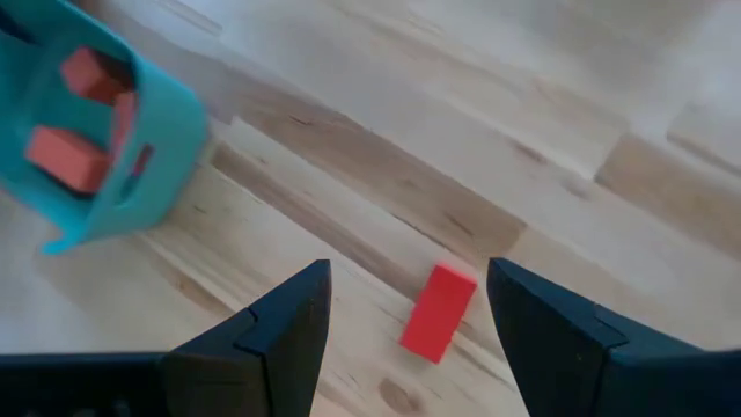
In the gripper's forward direction, the gap from the tips to the teal tray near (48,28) measures 261 millimeters.
Along the gripper's pointing direction, the red block near (444,300) lies ahead of the fingertips by 115 millimeters.
In the wrist camera image, the vertical offset of the teal tray from the gripper's pointing line is 89 millimeters up.
Right now, the orange block near (60,152) is 324 millimeters from the gripper tips.
You point straight at the red block near (444,300) after moving 33 millimeters to the right and 87 millimeters down.
To center on the teal tray, the arm must translate left.
